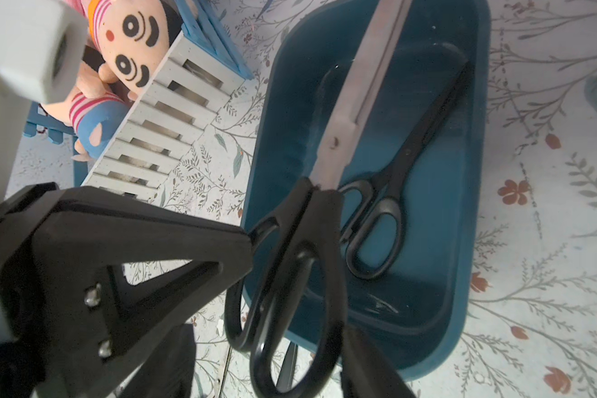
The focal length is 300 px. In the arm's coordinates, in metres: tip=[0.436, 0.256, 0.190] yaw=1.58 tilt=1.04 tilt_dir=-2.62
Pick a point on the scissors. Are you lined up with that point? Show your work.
Scissors: pixel (390, 179)
Spot straight below the gripper: (419, 322)
Offset right in the image: about -0.002 m
Offset up in the image: about 0.100 m
Image right, in the arm's axes = (cos(yaw), sin(yaw)) = (cos(1.58), sin(1.58)) = (-0.009, 1.000)
Image up, in the arm's axes = (-sin(yaw), cos(yaw)) = (-1.000, -0.009)
Move = offset right * image right + offset up * image up = -0.002 * (-0.009, 1.000) + 0.100 * (-1.000, -0.009) = (-0.100, -0.003) m
New position = tip + move = (0.436, 0.256) + (-0.100, -0.003) = (0.336, 0.253) m
Distance to move = sqrt((-0.100)^2 + (-0.003)^2) = 0.100 m
Lined up (within 0.02 m)? 0.100 >= 0.02, so no
